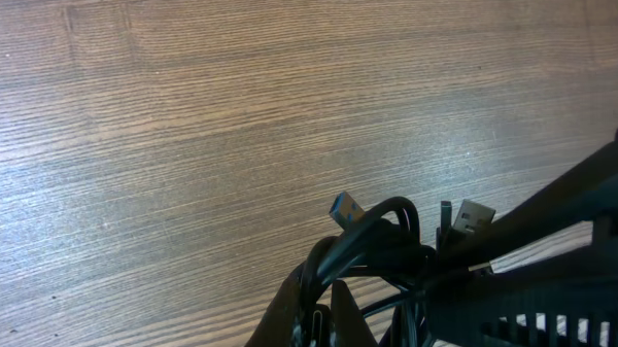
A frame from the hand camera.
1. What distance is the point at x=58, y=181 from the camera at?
around 22 centimetres
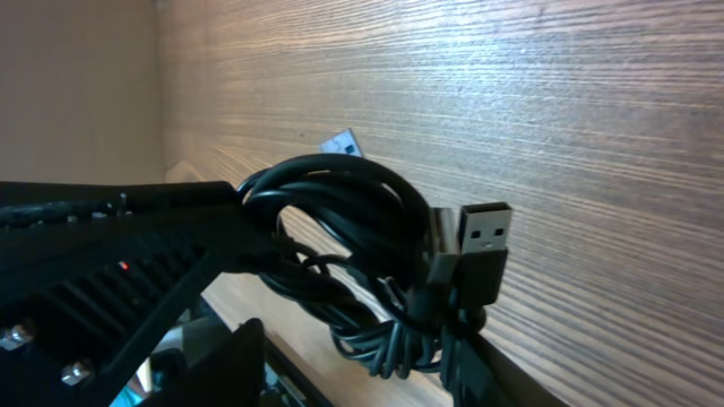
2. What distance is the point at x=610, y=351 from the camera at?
around 18 centimetres
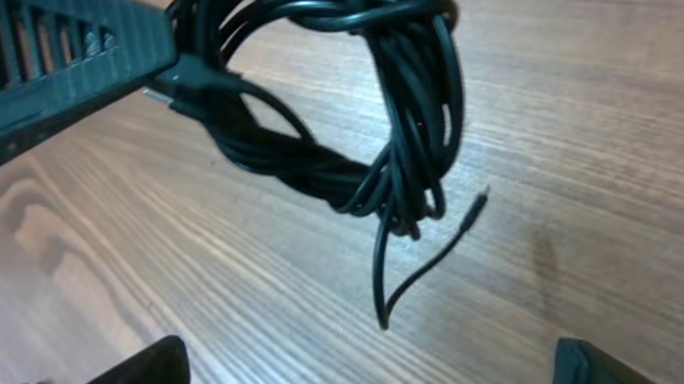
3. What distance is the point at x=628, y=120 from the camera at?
around 23 centimetres
